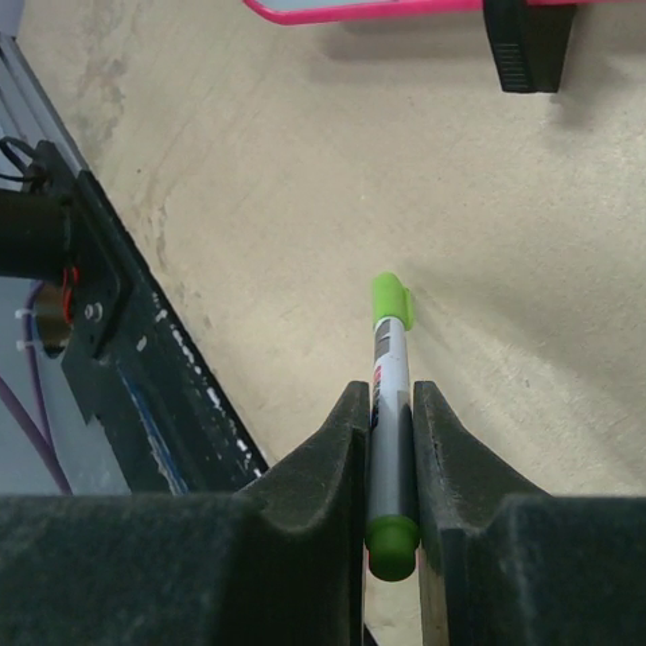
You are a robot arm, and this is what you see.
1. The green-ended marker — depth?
0.099 metres.
